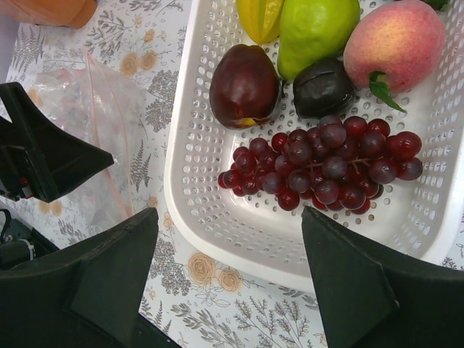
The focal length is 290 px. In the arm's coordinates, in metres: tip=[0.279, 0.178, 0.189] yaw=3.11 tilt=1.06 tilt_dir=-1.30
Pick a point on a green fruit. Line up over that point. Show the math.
Green fruit: at (316, 27)
Spot straight below the gripper: (295, 211)
Gap right in the picture ~ 0.028 m
Gap up in the picture ~ 0.158 m
Picture right, in the arm's axes = (cos(yaw), sin(yaw)) = (cos(3.11), sin(3.11)) = (-1.000, 0.032)
Picture up, in the arm's axes = (-sin(yaw), cos(yaw)) = (-0.032, -1.000)
Move = gap right * picture right + gap up * picture up = 0.028 * (-1.000, 0.032) + 0.158 * (-0.032, -1.000) = (-0.033, -0.157) m
Target = tip + move = (0.279, 0.178) + (-0.033, -0.157) = (0.246, 0.021) m
Length of the move = sqrt((-0.033)**2 + (-0.157)**2) = 0.160 m
Lined up before the move (within 0.02 m)? 0.160 >= 0.02, so no
